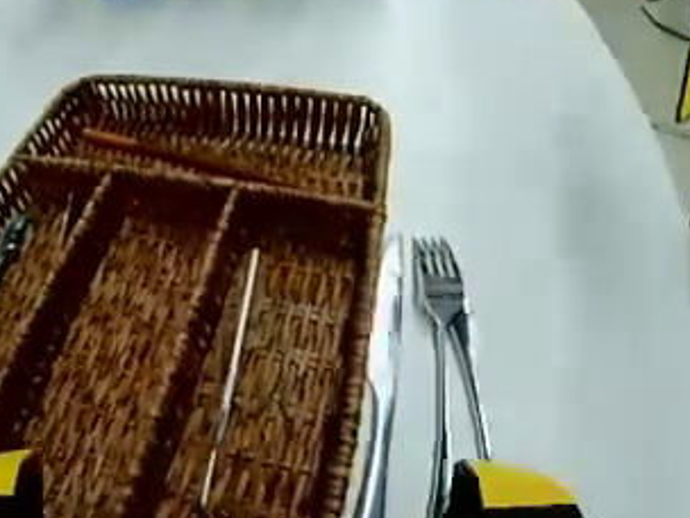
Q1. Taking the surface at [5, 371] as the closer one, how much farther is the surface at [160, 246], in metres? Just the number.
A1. 0.097

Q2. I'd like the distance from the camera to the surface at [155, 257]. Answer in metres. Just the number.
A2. 0.282

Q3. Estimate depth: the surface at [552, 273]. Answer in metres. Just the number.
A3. 0.314

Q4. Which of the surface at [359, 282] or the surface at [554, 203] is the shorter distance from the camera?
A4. surface at [359, 282]

